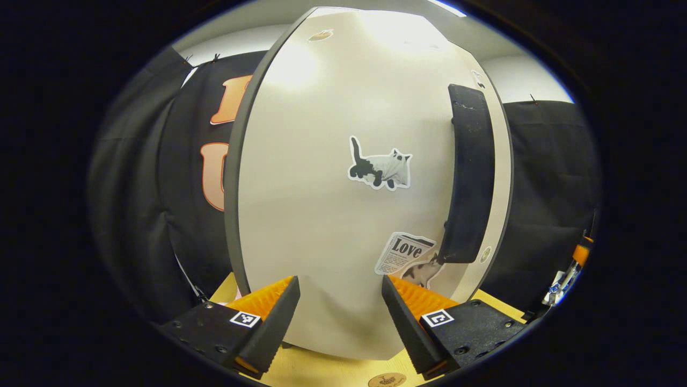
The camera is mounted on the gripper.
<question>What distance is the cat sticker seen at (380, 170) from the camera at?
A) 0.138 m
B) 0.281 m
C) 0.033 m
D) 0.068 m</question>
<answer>A</answer>
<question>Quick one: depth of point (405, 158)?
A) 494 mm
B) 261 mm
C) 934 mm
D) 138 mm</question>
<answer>D</answer>
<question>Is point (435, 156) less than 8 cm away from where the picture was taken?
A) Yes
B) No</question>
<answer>B</answer>
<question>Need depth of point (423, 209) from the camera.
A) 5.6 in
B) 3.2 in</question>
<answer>A</answer>
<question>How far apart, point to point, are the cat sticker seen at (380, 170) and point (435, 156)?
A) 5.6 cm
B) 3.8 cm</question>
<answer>A</answer>
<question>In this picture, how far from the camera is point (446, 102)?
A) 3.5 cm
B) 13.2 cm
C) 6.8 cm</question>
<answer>B</answer>
